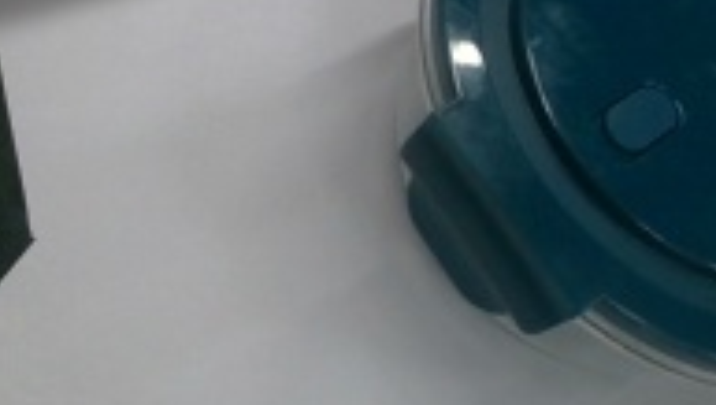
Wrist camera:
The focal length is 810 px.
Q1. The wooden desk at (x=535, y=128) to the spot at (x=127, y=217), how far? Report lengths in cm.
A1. wooden desk not visible

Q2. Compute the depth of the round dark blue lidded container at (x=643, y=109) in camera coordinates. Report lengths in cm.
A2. 18.5

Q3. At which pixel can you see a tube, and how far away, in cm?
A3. not in frame

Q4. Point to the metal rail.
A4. no metal rail in view

